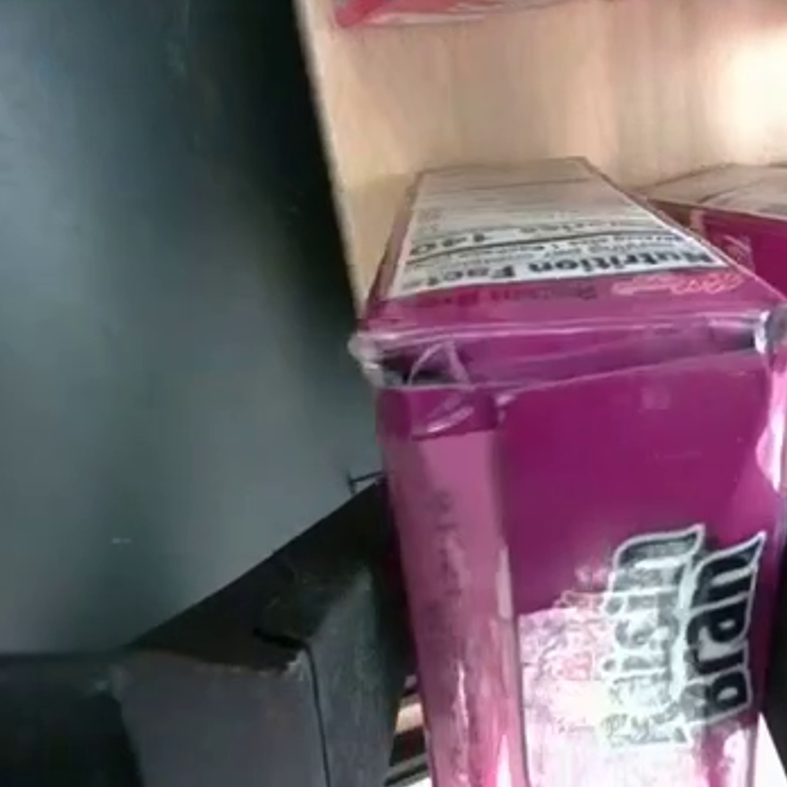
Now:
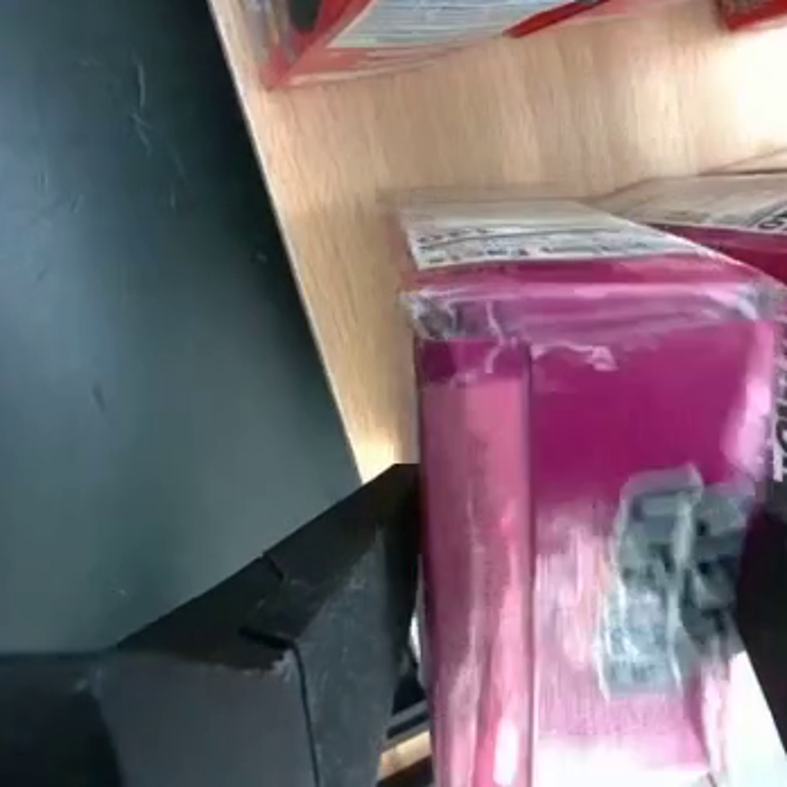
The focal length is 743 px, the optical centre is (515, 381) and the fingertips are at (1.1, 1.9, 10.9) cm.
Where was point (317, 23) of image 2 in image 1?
out of view
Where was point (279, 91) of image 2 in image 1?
[354, 30]
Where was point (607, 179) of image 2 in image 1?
[680, 160]
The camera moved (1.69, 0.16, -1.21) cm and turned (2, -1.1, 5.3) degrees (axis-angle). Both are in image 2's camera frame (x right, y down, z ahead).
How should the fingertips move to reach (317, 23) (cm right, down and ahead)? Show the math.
Same point in image 1: out of view, so can't triangulate
Depth ≈ 11.3 cm
Right of the camera = (x − centre x) × depth ÷ focal length = (317 − 515) × 11.3 ÷ 743 = -3.0 cm
Down from the camera = (y − centre y) × depth ÷ focal length = (23 − 381) × 11.3 ÷ 743 = -5.4 cm
Offset = (right, down, depth) − fingertips = (-3.0, -5.4, 11.3) − (1.1, 1.9, 10.9) = (-4.1, -7.3, 0.4) cm
Would the fingertips close on that exact spot? no
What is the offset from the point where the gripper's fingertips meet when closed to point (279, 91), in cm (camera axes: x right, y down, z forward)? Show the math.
Same point in image 1: (354, 30)
Lens distortion: small
With the camera's turn undone = (354, 30) rotated by (-2, 1.1, -5.3) degrees = (341, 78)
Parallax in x = 341 − 279 = 62 px
Pixels from centre = 341 − 515 = -174 px
Depth = (focal length × move right − pixels from centre × move ahead) ÷ parallax = (743 × 1.69 − (-174) × (-1.21)) ÷ 62 = (1255.67 − 210.54) ÷ 62 = 1045.13 ÷ 62 = 16.9 cm
Right of the camera = (x − centre x) × depth ÷ focal length = (279 − 515) × 16.9 ÷ 743 = -5.4 cm
Down from the camera = (y − centre y) × depth ÷ focal length = (91 − 381) × 16.9 ÷ 743 = -6.6 cm
Offset = (right, down, depth) − fingertips = (-5.4, -6.6, 16.9) − (1.1, 1.9, 10.9) = (-6.5, -8.5, 6.0) cm
Would the fingertips close on that exact spot? no
